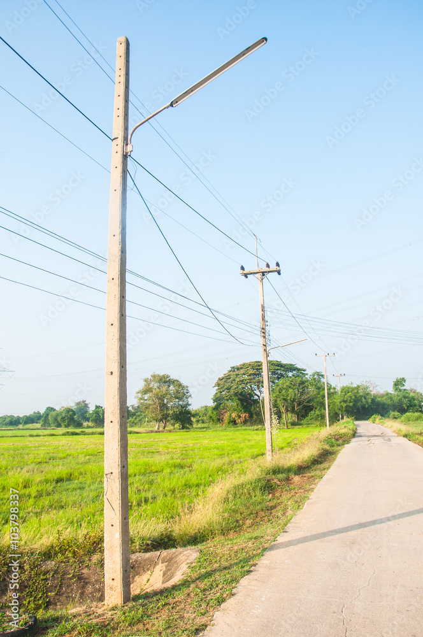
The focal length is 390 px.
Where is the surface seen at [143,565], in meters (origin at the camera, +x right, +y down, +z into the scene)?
(-1.00, 3.62, 5.71)

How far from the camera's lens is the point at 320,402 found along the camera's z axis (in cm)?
6400

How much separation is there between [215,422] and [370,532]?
6216 cm

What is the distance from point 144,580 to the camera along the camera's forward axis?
5.43 meters

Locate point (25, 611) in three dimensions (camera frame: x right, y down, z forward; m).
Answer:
(-2.29, 3.61, 4.79)

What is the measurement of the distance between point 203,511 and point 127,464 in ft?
12.7

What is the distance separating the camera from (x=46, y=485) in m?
13.8

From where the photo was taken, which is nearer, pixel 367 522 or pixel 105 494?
pixel 105 494

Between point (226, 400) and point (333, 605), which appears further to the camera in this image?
point (226, 400)

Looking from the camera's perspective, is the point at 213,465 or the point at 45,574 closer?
the point at 45,574

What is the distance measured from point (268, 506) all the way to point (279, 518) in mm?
1255

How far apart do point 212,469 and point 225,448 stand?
11954 millimetres

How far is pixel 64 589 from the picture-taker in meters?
5.27

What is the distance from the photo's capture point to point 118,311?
15.7 ft

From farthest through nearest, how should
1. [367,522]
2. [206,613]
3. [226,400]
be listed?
[226,400], [367,522], [206,613]

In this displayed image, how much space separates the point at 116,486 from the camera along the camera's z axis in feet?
14.3

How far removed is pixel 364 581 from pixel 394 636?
1250mm

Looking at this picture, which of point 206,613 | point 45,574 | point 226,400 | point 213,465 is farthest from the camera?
point 226,400

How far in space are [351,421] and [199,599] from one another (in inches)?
2383

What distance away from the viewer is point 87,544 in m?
6.18

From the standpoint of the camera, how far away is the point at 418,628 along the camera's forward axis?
133 inches

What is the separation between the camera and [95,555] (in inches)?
235

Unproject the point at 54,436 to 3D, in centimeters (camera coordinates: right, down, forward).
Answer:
(-2228, 1677, 5519)
